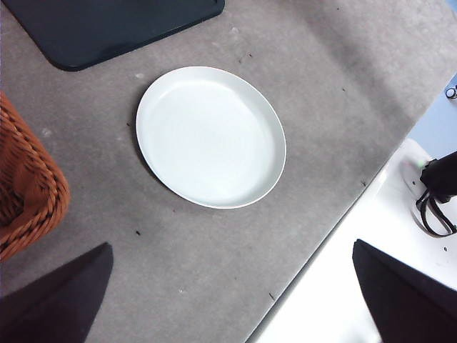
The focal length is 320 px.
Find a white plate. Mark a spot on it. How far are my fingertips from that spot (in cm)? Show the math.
Where the fingertips would meet: at (236, 249), depth ~ 12.3 cm
White plate: at (211, 136), depth ~ 39.9 cm
Forward = object depth - fingertip depth = 39.9 - 12.3 = 27.6 cm
Right of the fingertips ~ -2.9 cm
Down from the fingertips ~ -7.3 cm
Total distance = sqrt(forward**2 + right**2 + down**2) = sqrt(27.6**2 + (-2.9)**2 + (-7.3)**2) = 28.7 cm
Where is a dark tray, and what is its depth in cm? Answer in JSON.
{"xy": [108, 29], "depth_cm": 39.6}
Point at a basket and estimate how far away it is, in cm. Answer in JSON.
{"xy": [28, 194], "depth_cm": 27.3}
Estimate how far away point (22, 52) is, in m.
0.350
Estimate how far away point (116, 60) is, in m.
0.391
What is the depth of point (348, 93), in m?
0.535
